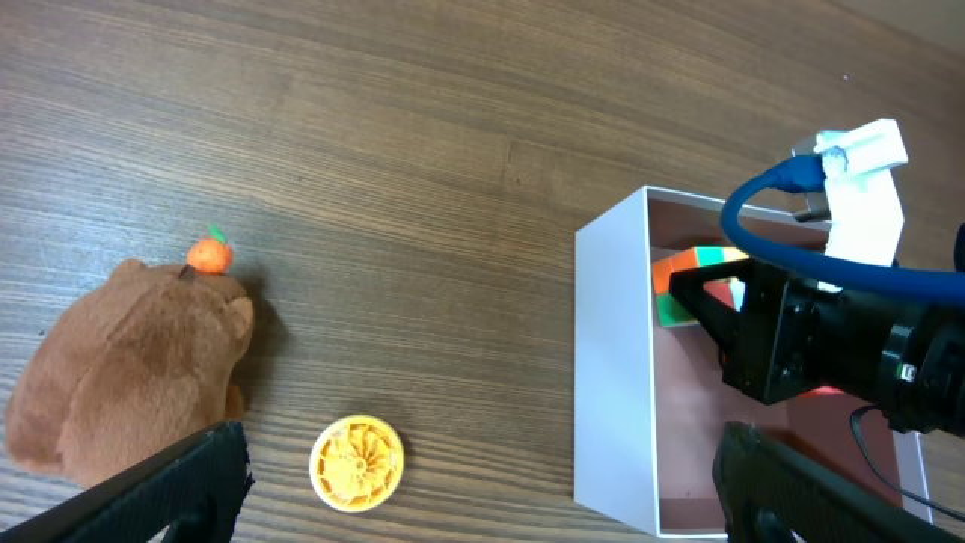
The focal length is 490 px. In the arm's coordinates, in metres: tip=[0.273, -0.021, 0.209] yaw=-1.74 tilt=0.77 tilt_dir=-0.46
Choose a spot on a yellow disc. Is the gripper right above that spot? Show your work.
Yellow disc: at (356, 460)
Where the gripper would land: (385, 418)
Error right in the image ≈ -0.017 m
Error up in the image ≈ -0.022 m
Image right, in the arm's axes = (cos(yaw), sin(yaw)) = (cos(-1.74), sin(-1.74)) = (-0.168, -0.986)
Image up, in the arm's axes = (-sin(yaw), cos(yaw)) = (0.986, -0.168)
Move = error right × image right + error up × image up = -0.017 × (-0.168, -0.986) + (-0.022) × (0.986, -0.168) = (-0.019, 0.020) m
Target = tip + move = (0.273, -0.021) + (-0.019, 0.020) = (0.254, -0.001) m
Length of the move = √((-0.019)² + 0.020²) = 0.028 m
Lined up (within 0.02 m)? 0.028 ≥ 0.02, so no
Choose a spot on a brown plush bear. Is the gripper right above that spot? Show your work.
Brown plush bear: at (122, 389)
Where the gripper would land: (385, 418)
Error right in the image ≈ -0.115 m
Error up in the image ≈ 0.012 m
Image right, in the arm's axes = (cos(yaw), sin(yaw)) = (cos(-1.74), sin(-1.74)) = (-0.168, -0.986)
Image up, in the arm's axes = (-sin(yaw), cos(yaw)) = (0.986, -0.168)
Move = error right × image right + error up × image up = -0.115 × (-0.168, -0.986) + 0.012 × (0.986, -0.168) = (0.031, 0.111) m
Target = tip + move = (0.273, -0.021) + (0.031, 0.111) = (0.304, 0.090) m
Length of the move = √(0.031² + 0.111²) = 0.115 m
Lined up (within 0.02 m)? 0.115 ≥ 0.02, so no
